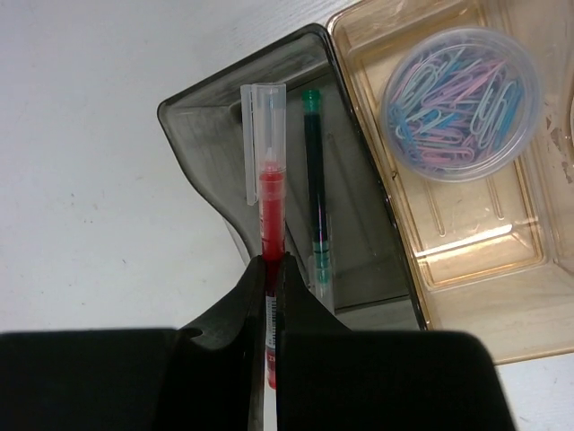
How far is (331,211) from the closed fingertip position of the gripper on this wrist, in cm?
7.8

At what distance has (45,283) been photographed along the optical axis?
283mm

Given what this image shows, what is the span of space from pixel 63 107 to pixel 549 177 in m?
0.295

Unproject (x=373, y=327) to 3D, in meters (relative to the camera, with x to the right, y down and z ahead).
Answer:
(0.057, 0.073, 0.236)

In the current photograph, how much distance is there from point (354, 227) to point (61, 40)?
21.7 centimetres

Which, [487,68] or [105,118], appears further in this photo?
[105,118]

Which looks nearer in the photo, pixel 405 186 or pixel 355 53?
pixel 355 53

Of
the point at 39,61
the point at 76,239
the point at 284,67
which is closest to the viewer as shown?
the point at 284,67

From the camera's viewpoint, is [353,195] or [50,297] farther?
[50,297]

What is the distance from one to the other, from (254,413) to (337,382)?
0.162 ft

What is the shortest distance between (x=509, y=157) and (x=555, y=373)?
169mm

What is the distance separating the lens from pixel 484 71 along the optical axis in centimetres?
13.5

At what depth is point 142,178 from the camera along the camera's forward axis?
237mm

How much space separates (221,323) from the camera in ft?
0.262

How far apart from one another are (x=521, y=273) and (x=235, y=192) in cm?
17.2

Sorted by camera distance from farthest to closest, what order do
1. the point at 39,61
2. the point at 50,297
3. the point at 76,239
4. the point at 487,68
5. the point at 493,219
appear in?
the point at 50,297 → the point at 76,239 → the point at 39,61 → the point at 493,219 → the point at 487,68

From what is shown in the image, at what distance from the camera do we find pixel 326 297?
0.760ft

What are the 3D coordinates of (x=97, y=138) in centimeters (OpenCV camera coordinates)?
(-12.8, -5.3, 23.5)

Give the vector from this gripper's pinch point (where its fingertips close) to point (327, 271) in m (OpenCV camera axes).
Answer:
(0.030, 0.015, 0.077)

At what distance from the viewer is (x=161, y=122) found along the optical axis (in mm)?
153

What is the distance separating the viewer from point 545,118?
0.154m

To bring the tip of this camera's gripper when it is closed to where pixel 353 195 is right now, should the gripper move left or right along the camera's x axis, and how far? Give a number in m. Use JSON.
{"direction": "right", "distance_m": 0.044}

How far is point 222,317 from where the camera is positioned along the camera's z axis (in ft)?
0.277

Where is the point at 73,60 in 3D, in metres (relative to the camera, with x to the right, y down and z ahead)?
(-0.137, -0.100, 0.222)

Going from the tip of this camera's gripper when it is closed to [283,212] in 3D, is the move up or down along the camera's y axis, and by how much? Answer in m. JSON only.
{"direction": "up", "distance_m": 0.021}

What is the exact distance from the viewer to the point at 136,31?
0.685 feet

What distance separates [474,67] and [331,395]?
146 millimetres
